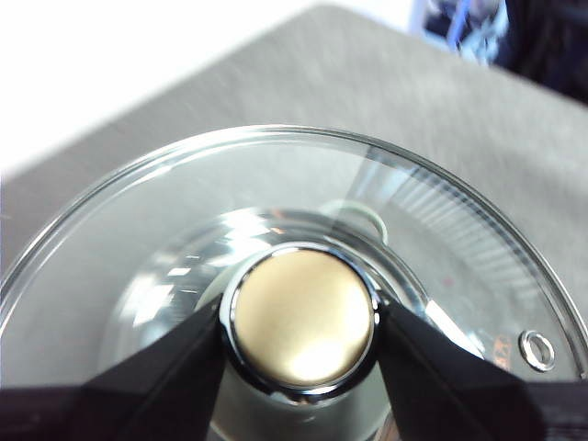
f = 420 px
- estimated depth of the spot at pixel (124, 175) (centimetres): 18.6
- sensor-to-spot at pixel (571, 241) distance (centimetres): 54.7
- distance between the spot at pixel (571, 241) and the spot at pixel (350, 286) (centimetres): 55.5
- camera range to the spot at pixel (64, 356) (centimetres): 17.6
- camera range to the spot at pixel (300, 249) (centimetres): 11.4
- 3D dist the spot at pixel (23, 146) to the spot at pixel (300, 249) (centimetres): 59.4
